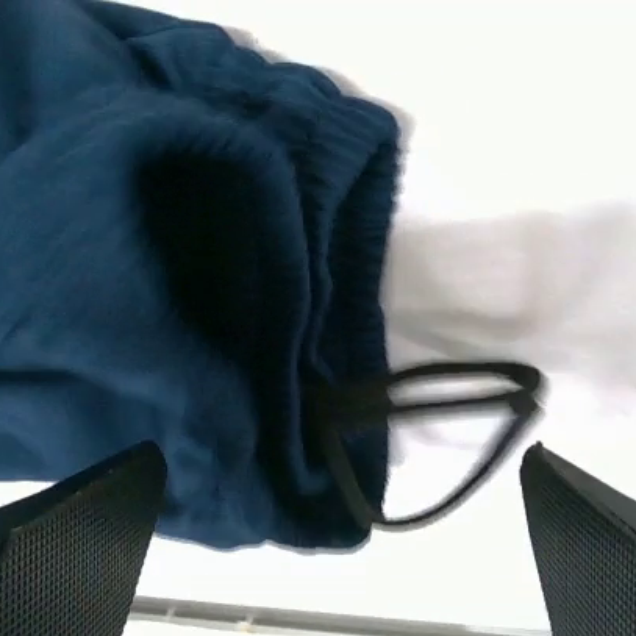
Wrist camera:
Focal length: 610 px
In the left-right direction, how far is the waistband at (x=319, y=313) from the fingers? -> 0.7 cm to the left
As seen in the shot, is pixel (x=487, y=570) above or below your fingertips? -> Below
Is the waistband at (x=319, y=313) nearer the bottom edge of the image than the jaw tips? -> No
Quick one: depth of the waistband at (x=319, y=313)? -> Approx. 17.1 cm
